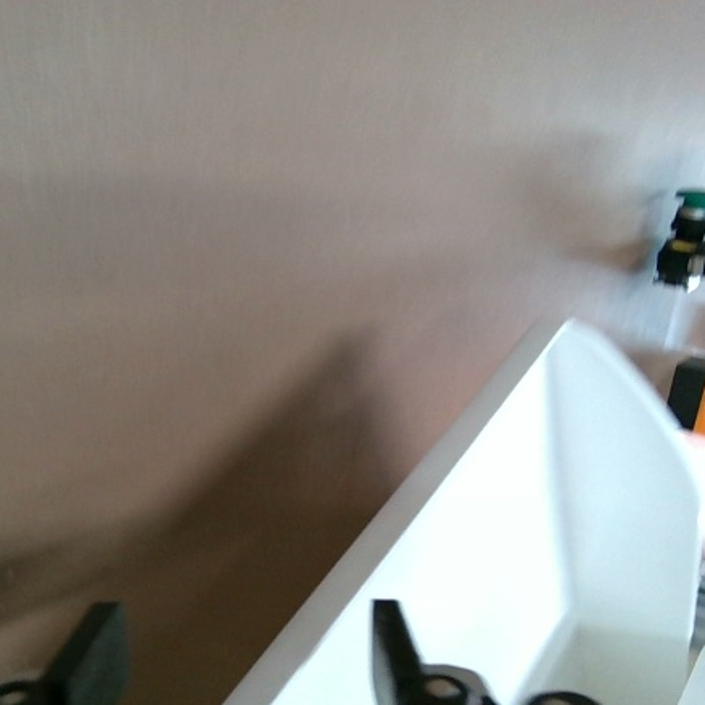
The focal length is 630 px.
(1) right shift needed to reach the point near 573,483? True or false?
Solution: True
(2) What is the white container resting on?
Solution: A brownish surface
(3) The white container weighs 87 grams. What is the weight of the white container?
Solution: 87 grams
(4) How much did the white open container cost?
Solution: Can't tell from the photo
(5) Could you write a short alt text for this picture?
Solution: A white open container sits on a brownish surface, with black gripper parts along the bottom edge.
